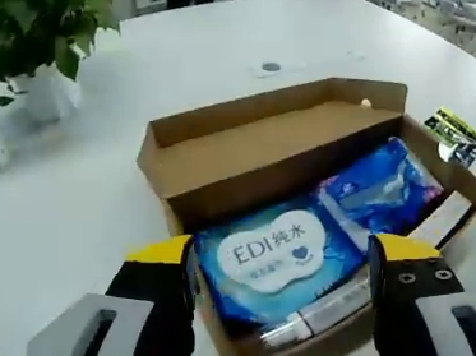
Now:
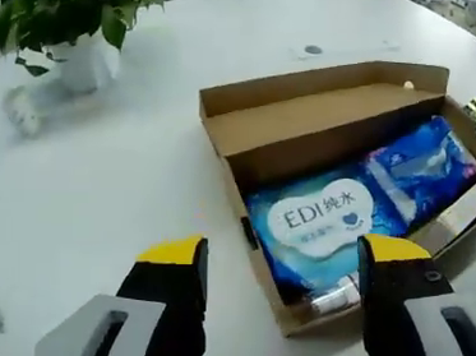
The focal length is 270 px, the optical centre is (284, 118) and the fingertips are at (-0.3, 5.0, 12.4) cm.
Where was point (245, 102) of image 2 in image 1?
[197, 131]
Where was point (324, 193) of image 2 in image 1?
[274, 226]
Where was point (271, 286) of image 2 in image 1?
[216, 324]
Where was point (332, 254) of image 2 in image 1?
[282, 289]
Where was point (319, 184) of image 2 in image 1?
[269, 217]
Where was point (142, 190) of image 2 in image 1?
[102, 224]
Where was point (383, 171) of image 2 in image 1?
[334, 203]
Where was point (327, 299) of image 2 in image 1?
[276, 333]
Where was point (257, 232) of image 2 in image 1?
[203, 271]
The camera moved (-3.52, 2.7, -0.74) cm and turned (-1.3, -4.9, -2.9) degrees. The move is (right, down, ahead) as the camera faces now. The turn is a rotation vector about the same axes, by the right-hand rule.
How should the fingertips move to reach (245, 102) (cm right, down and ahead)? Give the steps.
Same point in image 1: (197, 131)
Lens distortion: too large to triangulate
Estimated depth ≈ 37.6 cm
Right of the camera = (x - centre x) * depth / focal length = (245 - 284) * 37.6 / 270 = -5.4 cm
Down from the camera = (y - centre y) * depth / focal length = (102 - 118) * 37.6 / 270 = -2.2 cm
From the fingertips = (right, down, depth) - fingertips = (-5.4, -2.2, 37.6) - (-0.3, 5.0, 12.4) = (-5.1, -7.2, 25.2) cm
Would closing now pinch that exact spot? no
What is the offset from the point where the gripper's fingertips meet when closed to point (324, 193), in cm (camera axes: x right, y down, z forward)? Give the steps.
Same point in image 1: (274, 226)
Lens distortion: too large to triangulate
Estimated depth ≈ 27.0 cm
Right of the camera ≈ 4.2 cm
Down from the camera ≈ 7.7 cm
From the fingertips = (right, down, depth) - fingertips = (4.2, 7.7, 27.0) - (-0.3, 5.0, 12.4) = (4.5, 2.7, 14.6) cm
Would closing now pinch that exact spot? no
